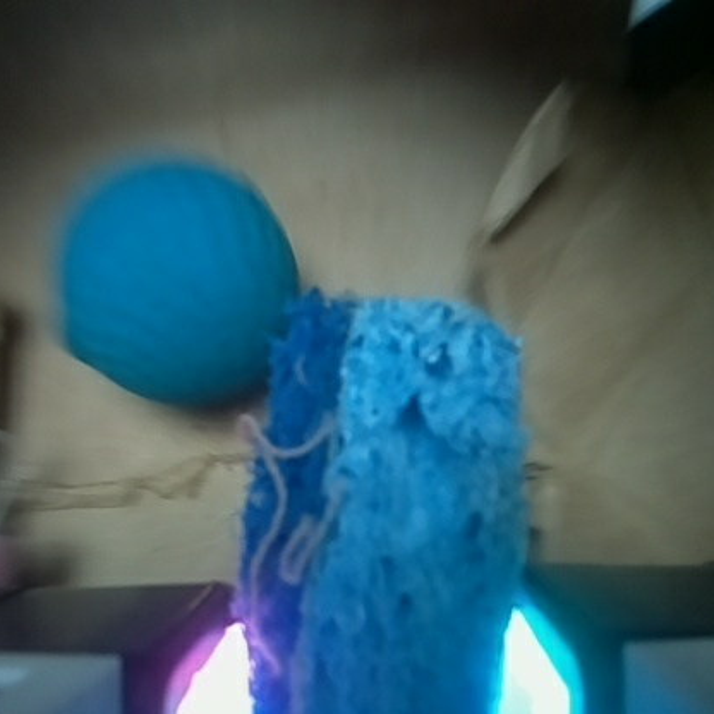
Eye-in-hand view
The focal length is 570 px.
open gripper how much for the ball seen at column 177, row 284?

3.9 centimeters

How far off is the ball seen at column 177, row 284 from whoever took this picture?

8.8 centimeters

